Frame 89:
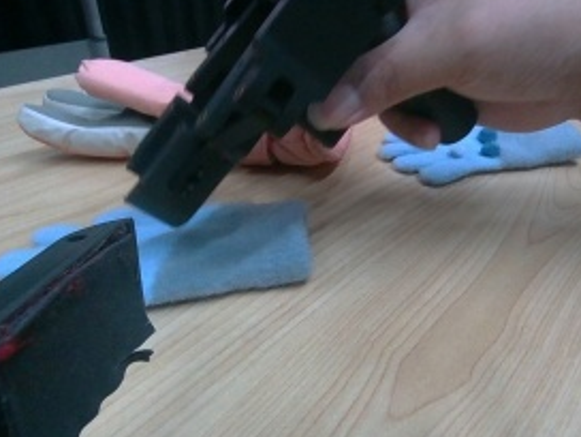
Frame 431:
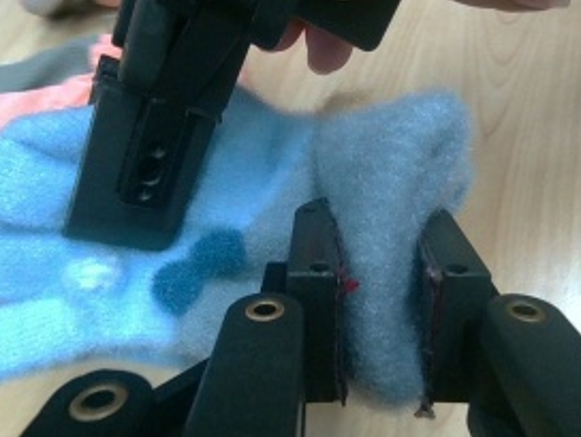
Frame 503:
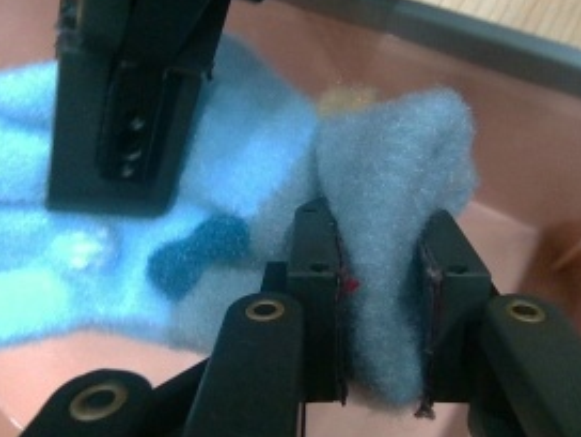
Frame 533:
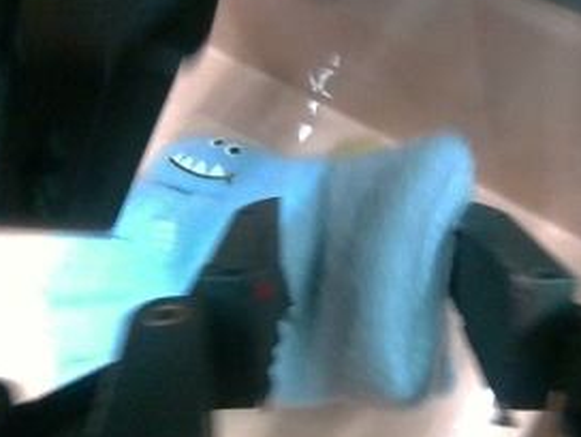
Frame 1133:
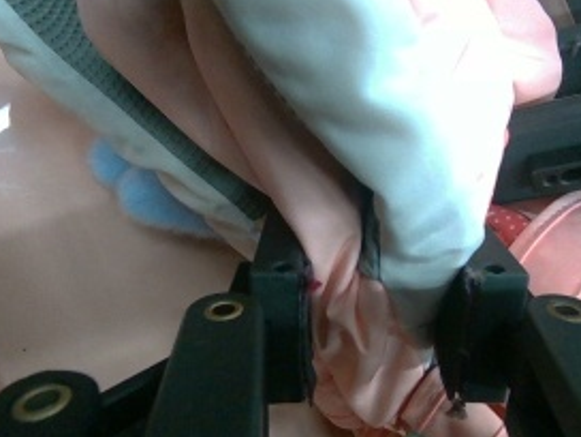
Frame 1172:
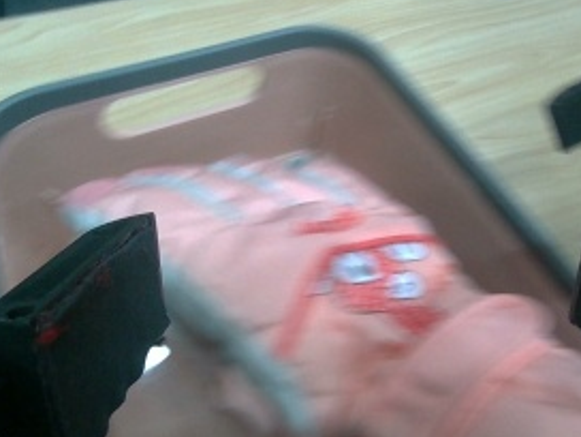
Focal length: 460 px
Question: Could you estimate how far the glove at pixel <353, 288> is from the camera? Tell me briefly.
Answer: The depth is 15.1 centimeters.

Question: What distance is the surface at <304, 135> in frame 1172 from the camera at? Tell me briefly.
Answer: 28.7 centimeters or so.

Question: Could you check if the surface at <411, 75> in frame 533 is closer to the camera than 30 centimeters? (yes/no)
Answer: Yes.

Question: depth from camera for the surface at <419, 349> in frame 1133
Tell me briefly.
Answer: About 8.9 centimeters from the camera.

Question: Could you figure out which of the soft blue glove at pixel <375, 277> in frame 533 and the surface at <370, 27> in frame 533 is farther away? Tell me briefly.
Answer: It's the surface at <370, 27> in frame 533.

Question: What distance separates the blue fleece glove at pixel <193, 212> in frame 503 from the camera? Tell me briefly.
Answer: Roughly 10.4 centimeters from the viewpoint.

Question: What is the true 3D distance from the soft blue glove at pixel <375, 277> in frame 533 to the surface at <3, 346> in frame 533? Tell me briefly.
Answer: The distance is about 13.3 centimeters.

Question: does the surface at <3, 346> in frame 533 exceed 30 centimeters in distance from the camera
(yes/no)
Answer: No.

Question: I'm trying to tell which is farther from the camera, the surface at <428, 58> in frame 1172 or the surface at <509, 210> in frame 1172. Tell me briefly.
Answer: The surface at <428, 58> in frame 1172 is the more distant one.

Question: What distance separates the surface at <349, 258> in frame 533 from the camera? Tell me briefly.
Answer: Somewhere near 9.6 centimeters.

